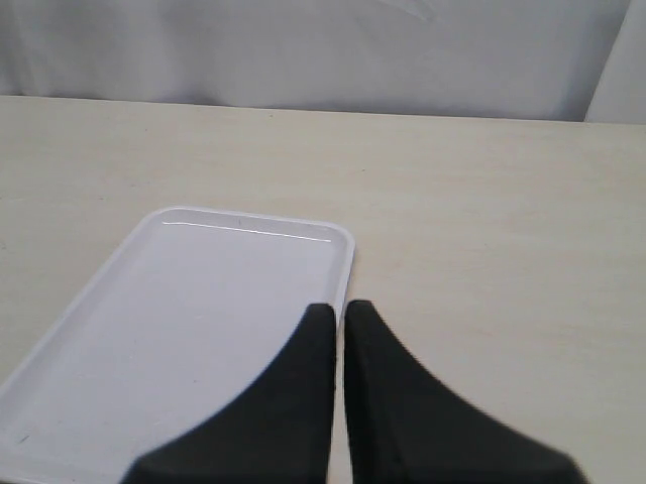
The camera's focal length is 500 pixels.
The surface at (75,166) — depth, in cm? 53.9 cm.
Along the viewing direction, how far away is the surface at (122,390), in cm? 31.0 cm.
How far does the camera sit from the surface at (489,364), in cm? 33.5 cm.
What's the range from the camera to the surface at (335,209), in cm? 48.0 cm.
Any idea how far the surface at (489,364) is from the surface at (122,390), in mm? 236 mm.
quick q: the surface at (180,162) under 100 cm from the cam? Yes.
